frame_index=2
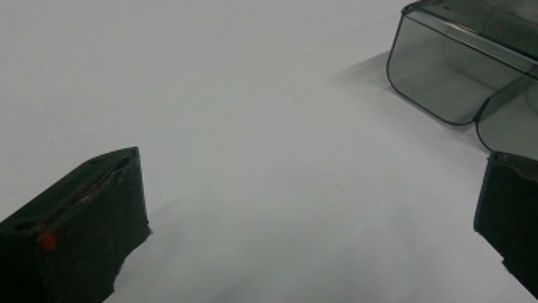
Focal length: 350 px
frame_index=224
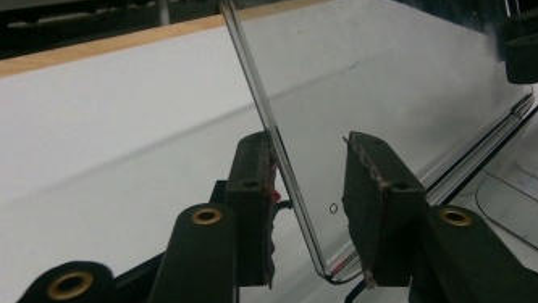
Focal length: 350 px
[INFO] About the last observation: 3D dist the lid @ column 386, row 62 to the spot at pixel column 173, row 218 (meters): 0.122
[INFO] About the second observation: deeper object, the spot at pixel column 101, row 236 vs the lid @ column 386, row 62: spot at pixel column 101, row 236
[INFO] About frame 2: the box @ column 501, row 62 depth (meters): 0.159
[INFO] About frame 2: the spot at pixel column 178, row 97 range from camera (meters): 0.199
